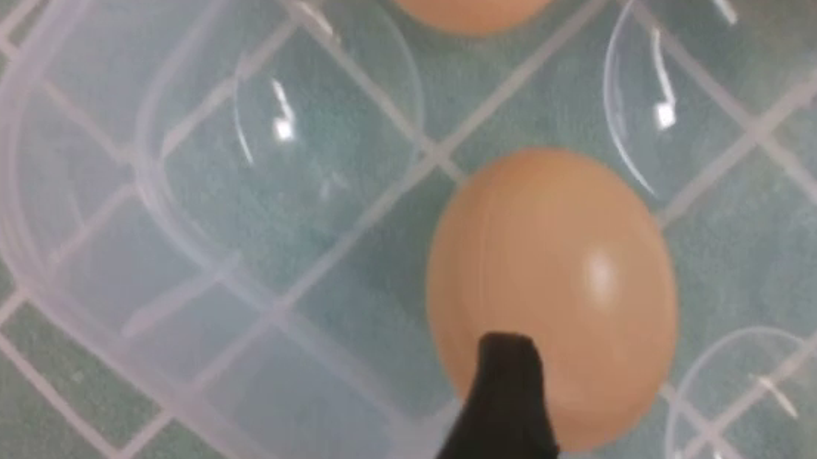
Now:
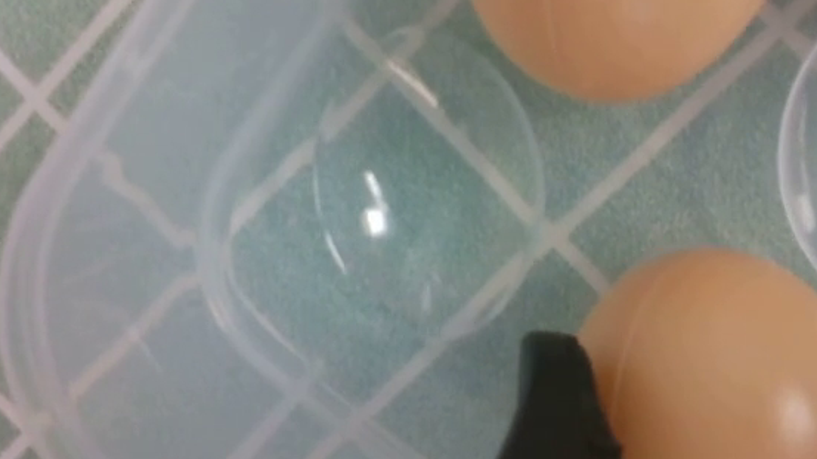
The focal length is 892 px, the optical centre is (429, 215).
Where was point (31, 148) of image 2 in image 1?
out of view
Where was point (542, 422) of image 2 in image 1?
on the gripper
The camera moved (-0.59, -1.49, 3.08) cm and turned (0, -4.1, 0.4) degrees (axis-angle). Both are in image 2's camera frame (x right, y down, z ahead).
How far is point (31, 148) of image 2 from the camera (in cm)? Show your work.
Match in image 1: out of view, so can't triangulate
Estimated depth ≈ 15.2 cm
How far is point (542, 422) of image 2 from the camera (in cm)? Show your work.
Match in image 1: it moves with the camera, so can't triangulate
Estimated depth ≈ 8.9 cm
